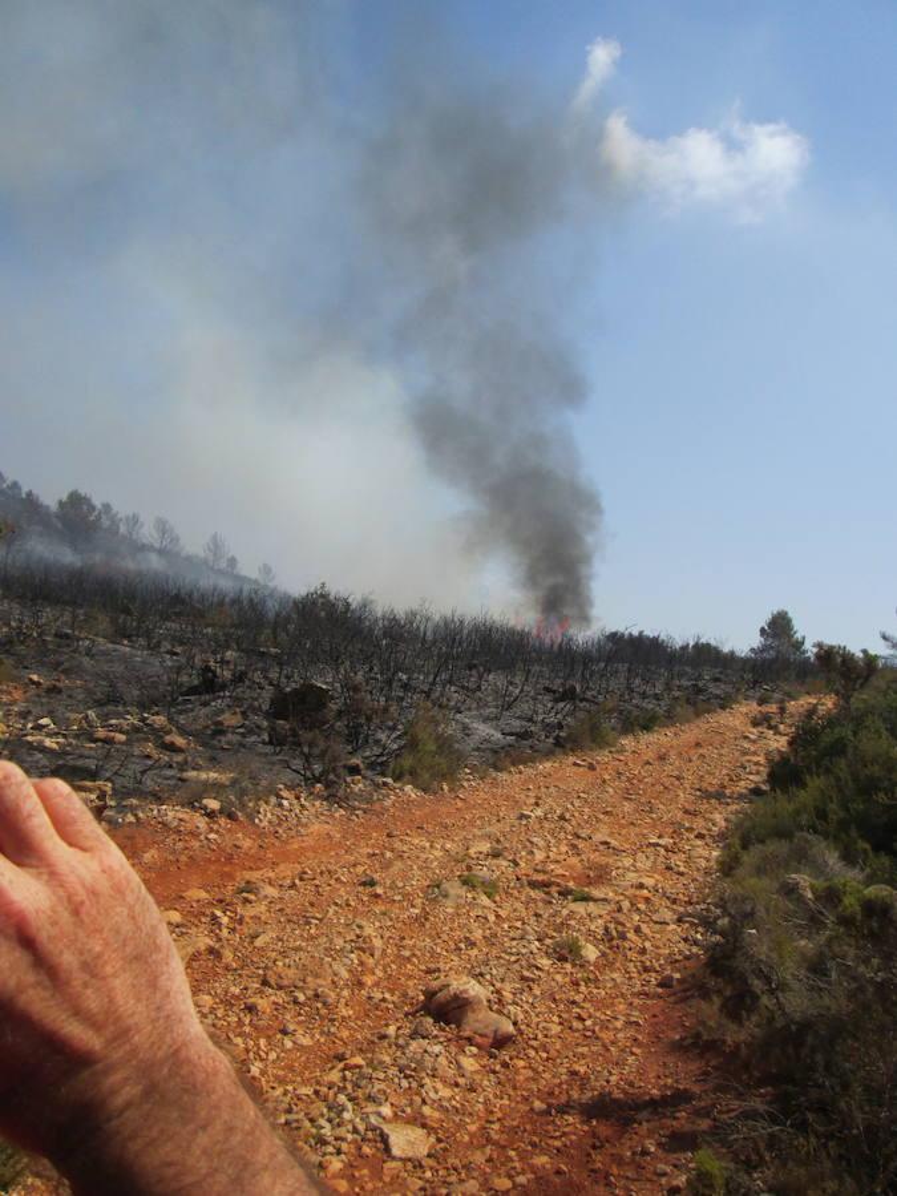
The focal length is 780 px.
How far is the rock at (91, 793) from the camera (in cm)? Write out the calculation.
Opposite edges: (71, 787), (110, 787)
Actual span ≈ 35.8 cm
Span in the image = 110 − 71 = 39 px
Distance from the camera = focal length × actual span ÷ span in the image = 780 × 35.8 ÷ 39 = 716.0 cm
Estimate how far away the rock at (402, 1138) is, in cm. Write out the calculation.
Opposite edges: (383, 1141), (433, 1141)
Actual span ≈ 20.7 cm
Span in the image = 433 − 383 = 50 px
Distance from the camera = focal length × actual span ÷ span in the image = 780 × 20.7 ÷ 50 = 322.9 cm
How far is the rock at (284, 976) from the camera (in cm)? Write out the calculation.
Opposite edges: (263, 975), (301, 981)
Actual span ≈ 22.9 cm
Span in the image = √((301 − 263)² + (981 − 975)²) = 38 px
Distance from the camera = focal length × actual span ÷ span in the image = 780 × 22.9 ÷ 38 = 470.1 cm
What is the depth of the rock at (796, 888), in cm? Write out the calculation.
Opposite edges: (781, 882), (815, 899)
Actual span ≈ 25.1 cm
Span in the image = √((815 − 781)² + (899 − 882)²) = 38 px
Distance from the camera = focal length × actual span ÷ span in the image = 780 × 25.1 ÷ 38 = 515.2 cm
